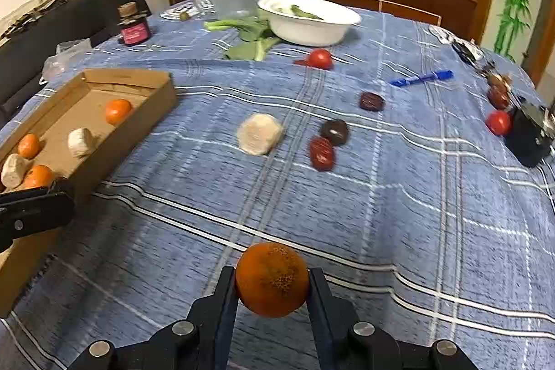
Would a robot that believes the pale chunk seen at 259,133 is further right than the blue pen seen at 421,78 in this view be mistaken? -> Yes.
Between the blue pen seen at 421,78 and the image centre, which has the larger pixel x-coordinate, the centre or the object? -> The object.
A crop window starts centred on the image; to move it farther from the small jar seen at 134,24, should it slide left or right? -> Right.
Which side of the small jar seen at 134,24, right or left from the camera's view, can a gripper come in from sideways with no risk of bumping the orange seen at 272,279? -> Left.
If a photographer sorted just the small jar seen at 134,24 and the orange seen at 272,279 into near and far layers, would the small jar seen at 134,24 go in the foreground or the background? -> The background.
